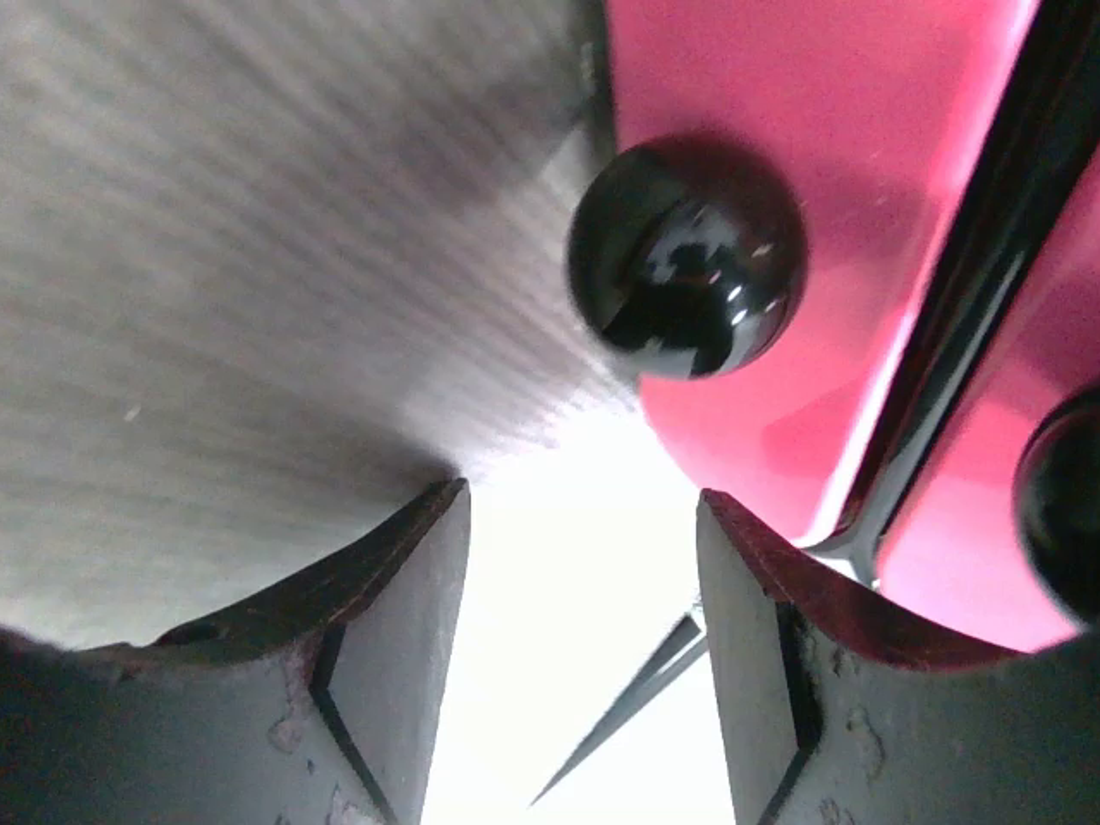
- the black knob at (686, 239) distance from lens: 9.5 cm.
- the black knob at (686, 239) - width: 3.2 cm.
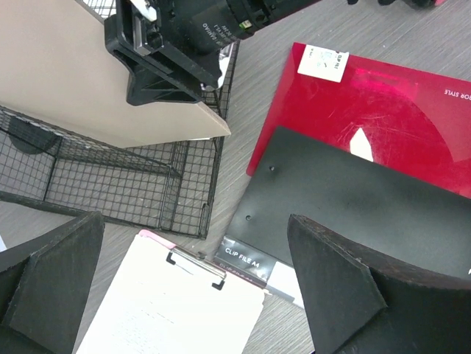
- the tan board distance from lens: 25.4 cm.
- the white label at (324, 62) - width: 7.1 cm.
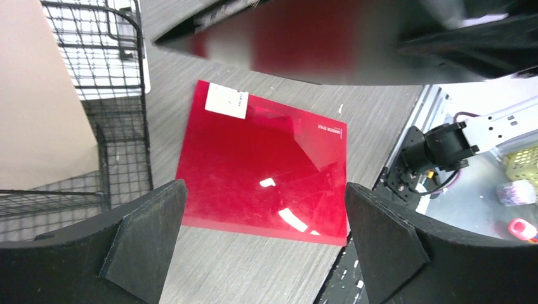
- the white label at (226, 101) distance from lens: 49.3 cm.
